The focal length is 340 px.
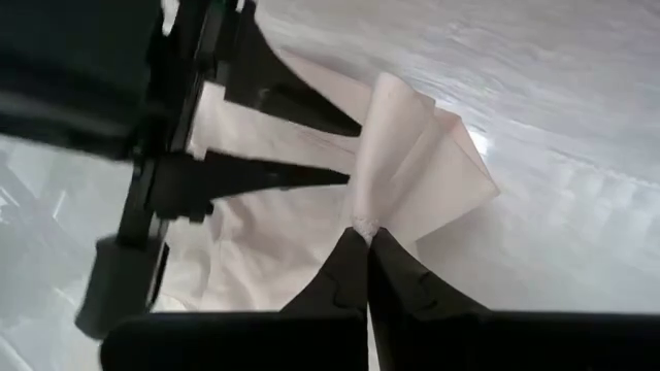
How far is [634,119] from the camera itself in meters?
0.165

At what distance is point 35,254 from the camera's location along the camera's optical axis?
1.121 ft

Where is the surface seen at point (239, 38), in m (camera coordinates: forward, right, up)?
(0.136, -0.037, 0.061)

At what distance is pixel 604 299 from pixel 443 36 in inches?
6.56

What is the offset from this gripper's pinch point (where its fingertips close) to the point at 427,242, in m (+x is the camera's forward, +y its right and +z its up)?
(0.089, 0.047, -0.015)

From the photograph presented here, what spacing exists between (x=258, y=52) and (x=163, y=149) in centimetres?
5.7

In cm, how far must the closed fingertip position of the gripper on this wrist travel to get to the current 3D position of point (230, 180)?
6.0

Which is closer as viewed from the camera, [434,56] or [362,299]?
[362,299]

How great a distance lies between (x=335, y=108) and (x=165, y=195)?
8.5 centimetres

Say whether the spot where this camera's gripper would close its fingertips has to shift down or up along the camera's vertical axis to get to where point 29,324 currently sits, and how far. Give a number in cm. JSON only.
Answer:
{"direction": "down", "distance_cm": 12.0}

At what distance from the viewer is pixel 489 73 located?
192mm

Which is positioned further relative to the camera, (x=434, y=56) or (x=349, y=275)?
(x=434, y=56)

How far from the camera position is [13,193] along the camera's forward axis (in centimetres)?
36.6

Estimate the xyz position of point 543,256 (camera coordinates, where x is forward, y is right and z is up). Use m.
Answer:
(0.174, 0.112, -0.036)

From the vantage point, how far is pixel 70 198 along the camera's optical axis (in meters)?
0.328

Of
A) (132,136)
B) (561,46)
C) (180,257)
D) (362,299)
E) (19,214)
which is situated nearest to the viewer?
(362,299)

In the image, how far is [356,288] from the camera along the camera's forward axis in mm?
66

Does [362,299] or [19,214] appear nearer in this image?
[362,299]

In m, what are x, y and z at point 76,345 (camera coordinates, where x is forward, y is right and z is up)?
(0.306, -0.236, -0.147)

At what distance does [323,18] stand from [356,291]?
21.8 centimetres

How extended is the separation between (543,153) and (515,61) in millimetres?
55

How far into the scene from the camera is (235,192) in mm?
135

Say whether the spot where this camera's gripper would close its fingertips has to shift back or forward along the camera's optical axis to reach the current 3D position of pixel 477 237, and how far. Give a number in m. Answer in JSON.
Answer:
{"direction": "forward", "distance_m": 0.077}

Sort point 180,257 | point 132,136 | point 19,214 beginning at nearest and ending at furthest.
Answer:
point 132,136, point 180,257, point 19,214

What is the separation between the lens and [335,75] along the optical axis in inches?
8.97

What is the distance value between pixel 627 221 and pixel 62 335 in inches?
17.61

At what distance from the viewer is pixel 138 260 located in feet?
0.387
